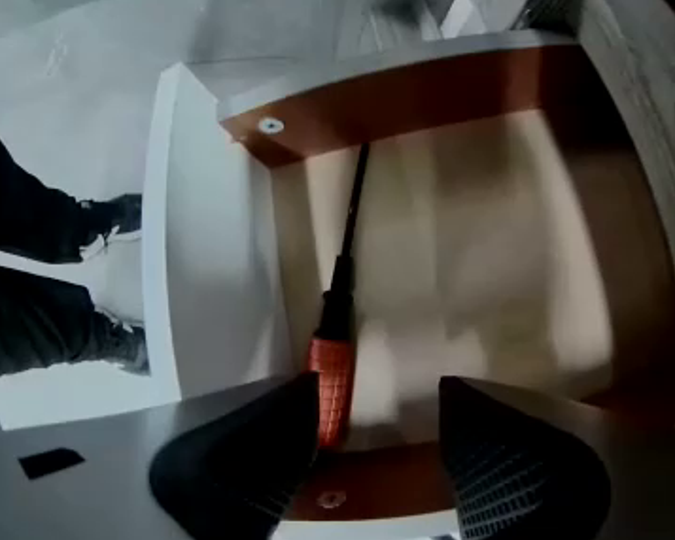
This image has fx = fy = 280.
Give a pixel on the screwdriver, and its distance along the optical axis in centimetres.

x=333, y=327, 14 centimeters

